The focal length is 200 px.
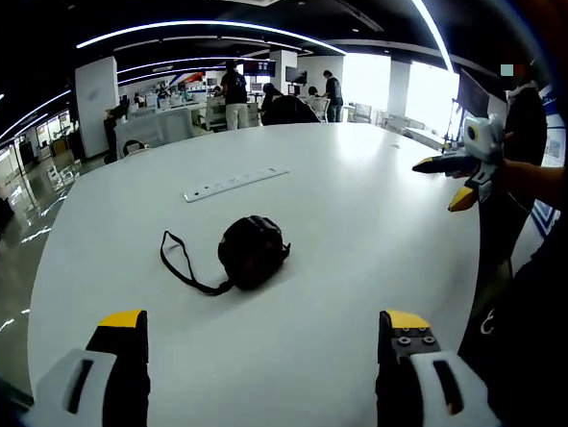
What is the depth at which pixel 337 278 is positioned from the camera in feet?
0.950

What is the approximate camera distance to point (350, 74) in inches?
188.59

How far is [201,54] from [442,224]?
7.048m

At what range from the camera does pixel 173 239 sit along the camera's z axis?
327 millimetres

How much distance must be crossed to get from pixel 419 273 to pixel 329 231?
0.197 meters

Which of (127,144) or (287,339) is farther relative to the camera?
(127,144)

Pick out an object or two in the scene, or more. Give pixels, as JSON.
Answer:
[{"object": "person wore dark clothing", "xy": [534, 304]}]

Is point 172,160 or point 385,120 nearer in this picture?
point 172,160

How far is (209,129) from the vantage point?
274.1cm

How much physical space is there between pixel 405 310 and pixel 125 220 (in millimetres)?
571

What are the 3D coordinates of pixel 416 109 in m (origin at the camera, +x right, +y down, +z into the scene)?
(3.438, -2.678, 3.845)

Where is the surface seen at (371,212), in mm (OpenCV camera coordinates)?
(207, -4, 447)

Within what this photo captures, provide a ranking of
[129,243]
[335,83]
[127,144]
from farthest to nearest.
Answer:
[335,83]
[127,144]
[129,243]

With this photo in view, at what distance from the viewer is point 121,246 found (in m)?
0.294

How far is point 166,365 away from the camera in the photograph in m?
0.155

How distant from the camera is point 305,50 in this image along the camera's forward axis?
4943 millimetres

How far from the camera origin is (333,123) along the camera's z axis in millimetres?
1457

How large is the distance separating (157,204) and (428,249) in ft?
2.050
